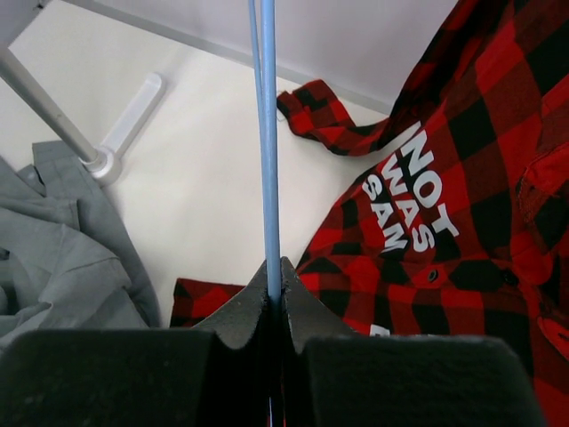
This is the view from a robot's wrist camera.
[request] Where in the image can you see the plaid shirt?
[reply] (x=462, y=178)
